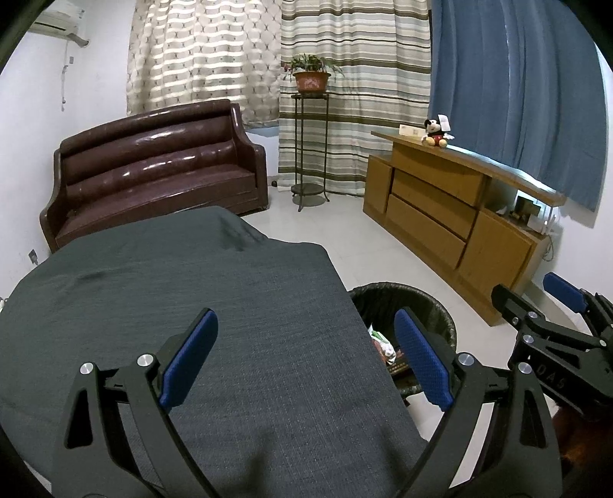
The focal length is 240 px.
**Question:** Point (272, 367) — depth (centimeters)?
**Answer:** It's about 21.1 centimeters away.

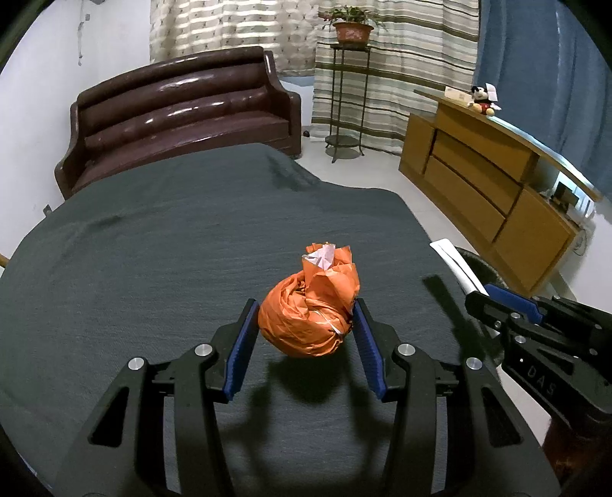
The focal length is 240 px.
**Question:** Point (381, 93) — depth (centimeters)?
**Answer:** It's about 160.1 centimeters away.

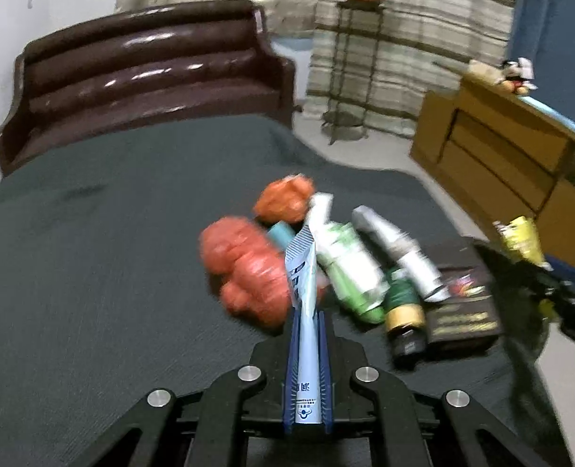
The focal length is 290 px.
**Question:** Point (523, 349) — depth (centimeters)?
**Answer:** It's about 15.6 centimeters away.

